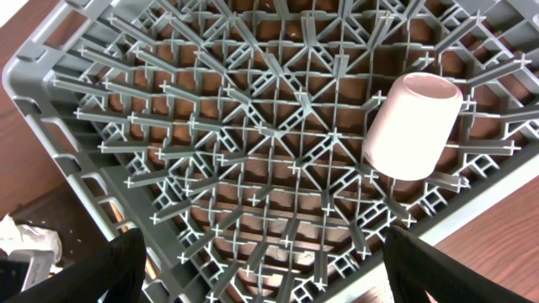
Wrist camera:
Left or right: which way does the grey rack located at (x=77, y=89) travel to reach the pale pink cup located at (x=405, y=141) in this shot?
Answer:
Right
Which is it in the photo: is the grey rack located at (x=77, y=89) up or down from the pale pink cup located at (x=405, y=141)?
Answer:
Up
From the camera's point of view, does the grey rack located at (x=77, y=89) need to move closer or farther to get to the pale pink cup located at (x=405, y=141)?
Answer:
Closer
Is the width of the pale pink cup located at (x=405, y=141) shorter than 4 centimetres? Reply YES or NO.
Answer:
NO
